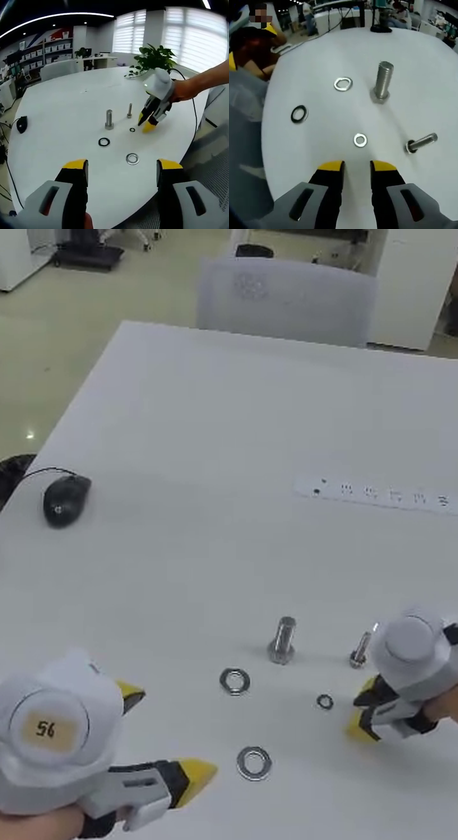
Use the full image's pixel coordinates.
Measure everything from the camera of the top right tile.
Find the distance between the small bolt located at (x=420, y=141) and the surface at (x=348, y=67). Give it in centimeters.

20.1 cm

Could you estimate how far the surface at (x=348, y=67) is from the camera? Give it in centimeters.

21.0 cm

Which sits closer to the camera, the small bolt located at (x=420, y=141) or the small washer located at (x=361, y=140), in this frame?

the small bolt

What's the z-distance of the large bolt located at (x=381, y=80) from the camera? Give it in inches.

4.8 in

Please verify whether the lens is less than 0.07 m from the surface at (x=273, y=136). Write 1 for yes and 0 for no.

0

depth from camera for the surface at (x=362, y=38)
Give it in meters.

0.291 m

